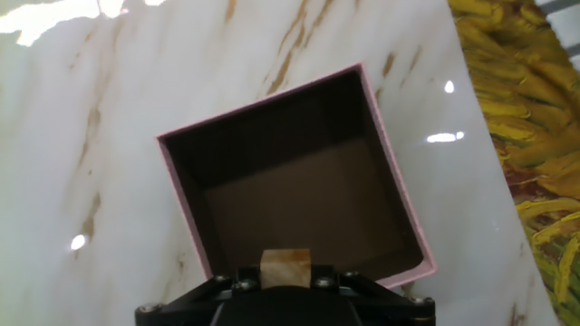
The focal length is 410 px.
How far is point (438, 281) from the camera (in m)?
0.335
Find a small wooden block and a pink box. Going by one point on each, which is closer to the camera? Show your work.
Small wooden block: pixel (278, 263), depth ≈ 14.6 cm
Pink box: pixel (285, 172), depth ≈ 33.4 cm
Depths: 14.6 < 33.4
Closer to the camera: small wooden block
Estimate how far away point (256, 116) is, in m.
0.330
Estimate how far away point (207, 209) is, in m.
0.329
